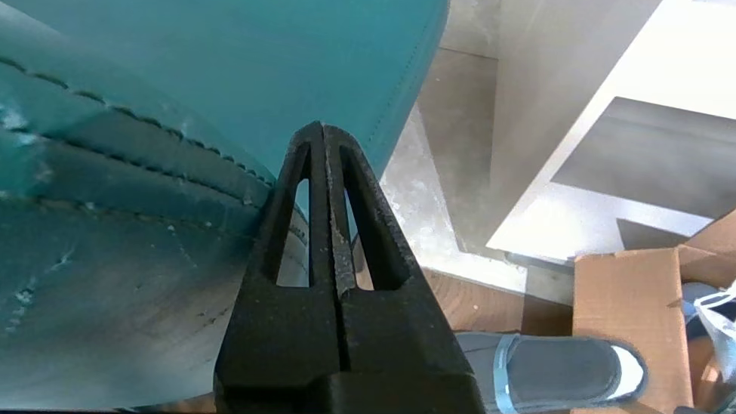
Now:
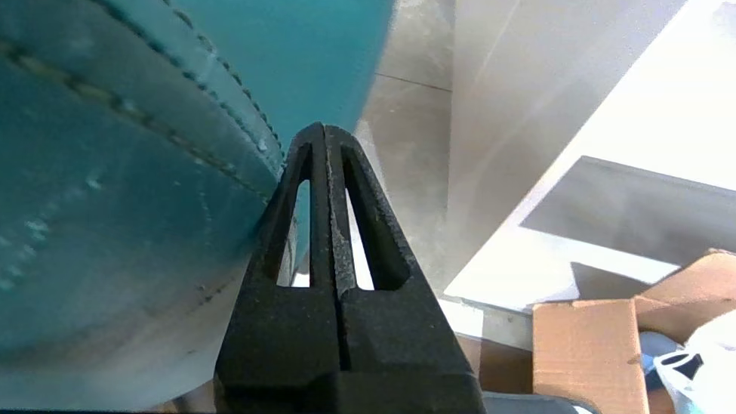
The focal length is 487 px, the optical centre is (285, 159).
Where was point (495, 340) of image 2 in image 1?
[538, 295]
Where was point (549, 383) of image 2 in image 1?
[589, 327]
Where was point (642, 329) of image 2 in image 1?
[685, 279]
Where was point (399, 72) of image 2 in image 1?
[447, 43]
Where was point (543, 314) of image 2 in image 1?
[584, 265]
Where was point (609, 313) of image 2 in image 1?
[652, 262]
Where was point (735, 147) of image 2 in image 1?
out of view
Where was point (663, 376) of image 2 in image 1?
[704, 318]
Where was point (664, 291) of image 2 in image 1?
[709, 239]
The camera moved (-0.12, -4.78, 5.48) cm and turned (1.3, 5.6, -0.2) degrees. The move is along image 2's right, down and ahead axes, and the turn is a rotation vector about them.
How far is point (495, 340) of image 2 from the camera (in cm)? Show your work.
Match in image 1: (538, 295)
Lens distortion: small
With the camera's turn undone = (538, 295) rotated by (-1.3, -5.6, 0.2) degrees = (481, 301)
Parallax in y = 301 - 340 = -39 px
Pixels from centre = 301 - 159 = 142 px
Depth = (focal length · move down - pixels from centre · move ahead) / parallax = (487 · (-4.78) - 142 · 5.48) / (-39) = (-2327.86 - 778.16) / (-39) = -3106.02 / (-39) = 79.6 cm
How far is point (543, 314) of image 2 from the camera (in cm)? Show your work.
Match in image 1: (584, 265)
Lens distortion: small
With the camera's turn undone = (584, 265) rotated by (-1.3, -5.6, 0.2) degrees = (523, 272)
Parallax in y = 272 - 314 = -42 px
Pixels from centre = 272 - 159 = 113 px
Depth = (focal length · move down - pixels from centre · move ahead) / parallax = (487 · (-4.78) - 113 · 5.48) / (-42) = (-2327.86 - 619.24) / (-42) = -2947.1 / (-42) = 70.2 cm
